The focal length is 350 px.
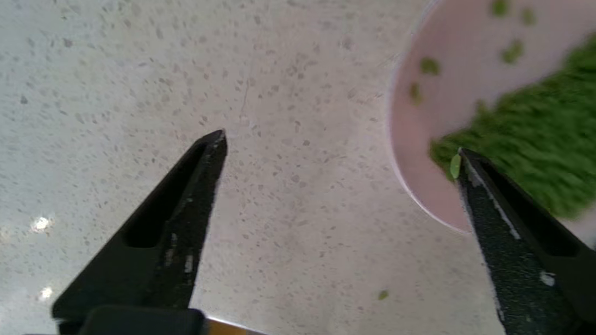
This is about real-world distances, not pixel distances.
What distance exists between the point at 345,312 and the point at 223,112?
158 millimetres

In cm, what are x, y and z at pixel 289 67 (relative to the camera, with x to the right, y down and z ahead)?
(-0.4, -5.1, 17.9)

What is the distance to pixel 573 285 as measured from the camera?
0.225ft

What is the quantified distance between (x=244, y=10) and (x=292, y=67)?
3.5 centimetres

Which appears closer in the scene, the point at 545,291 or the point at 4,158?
the point at 545,291

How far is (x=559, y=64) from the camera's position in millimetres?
167

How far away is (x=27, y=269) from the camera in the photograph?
0.833ft

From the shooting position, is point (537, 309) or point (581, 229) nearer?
point (537, 309)

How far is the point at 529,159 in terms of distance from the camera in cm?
16.9

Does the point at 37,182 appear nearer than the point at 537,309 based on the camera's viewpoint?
No

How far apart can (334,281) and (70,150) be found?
0.181 m

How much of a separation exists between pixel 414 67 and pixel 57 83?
189 mm

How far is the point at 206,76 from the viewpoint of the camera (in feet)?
0.606

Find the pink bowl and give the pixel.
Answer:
(437,106)

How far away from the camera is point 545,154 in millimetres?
167

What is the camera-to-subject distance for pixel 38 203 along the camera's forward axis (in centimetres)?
22.7

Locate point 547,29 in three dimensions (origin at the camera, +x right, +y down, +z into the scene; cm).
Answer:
(11.8, -6.5, 16.2)

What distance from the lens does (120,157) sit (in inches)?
8.21
